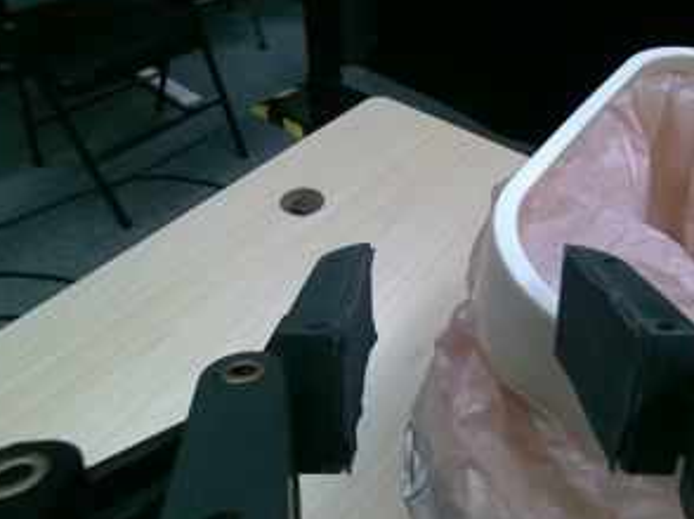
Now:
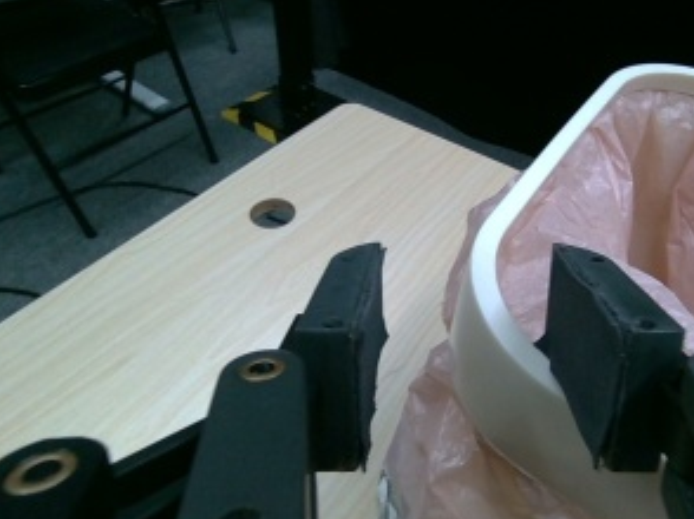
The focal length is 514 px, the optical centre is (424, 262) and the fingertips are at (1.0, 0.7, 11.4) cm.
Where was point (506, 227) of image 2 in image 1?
[525, 190]
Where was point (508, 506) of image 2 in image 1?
[525, 446]
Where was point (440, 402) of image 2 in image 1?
[463, 354]
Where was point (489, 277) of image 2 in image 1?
[510, 234]
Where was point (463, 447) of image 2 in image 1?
[485, 394]
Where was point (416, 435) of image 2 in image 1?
[441, 385]
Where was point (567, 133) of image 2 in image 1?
[586, 109]
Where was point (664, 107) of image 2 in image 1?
[683, 89]
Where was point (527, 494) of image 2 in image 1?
[543, 430]
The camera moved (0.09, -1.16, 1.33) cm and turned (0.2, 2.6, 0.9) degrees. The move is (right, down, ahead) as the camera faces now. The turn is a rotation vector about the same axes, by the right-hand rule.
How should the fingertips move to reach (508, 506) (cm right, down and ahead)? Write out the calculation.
In image 1: (525, 446)
Lens distortion: small
Corrected for the turn = (525, 446) rotated by (-0.2, -2.6, -0.9) degrees = (504, 445)
Parallax in y = 445 - 506 = -61 px
Pixels from centre = 445 - 262 = 183 px
Depth = (focal length * move down - pixels from centre * move ahead) / parallax = (514 * (-1.16) - 183 * 1.33) / (-61) = (-596.24 - 243.39) / (-61) = -839.63 / (-61) = 13.8 cm
Right of the camera = (x - centre x) * depth / focal length = (508 - 424) * 13.8 / 514 = 2.3 cm
Down from the camera = (y - centre y) * depth / focal length = (506 - 262) * 13.8 / 514 = 6.6 cm
Offset = (right, down, depth) - fingertips = (2.3, 6.6, 13.8) - (1.0, 0.7, 11.4) = (1.3, 5.9, 2.4) cm
Is that point where the fingertips would close? no
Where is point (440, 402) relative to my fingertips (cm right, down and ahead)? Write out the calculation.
In image 1: (463, 354)
Lens distortion: small
Corrected for the turn = (463, 354) rotated by (-0.2, -2.6, -0.9) degrees = (441, 355)
Parallax in y = 355 - 402 = -47 px
Pixels from centre = 355 - 262 = 93 px
Depth = (focal length * move down - pixels from centre * move ahead) / parallax = (514 * (-1.16) - 93 * 1.33) / (-47) = (-596.24 - 123.69) / (-47) = -719.93 / (-47) = 15.3 cm
Right of the camera = (x - centre x) * depth / focal length = (440 - 424) * 15.3 / 514 = 0.5 cm
Down from the camera = (y - centre y) * depth / focal length = (402 - 262) * 15.3 / 514 = 4.2 cm
Offset = (right, down, depth) - fingertips = (0.5, 4.2, 15.3) - (1.0, 0.7, 11.4) = (-0.5, 3.5, 3.9) cm
Is that point where the fingertips would close? no
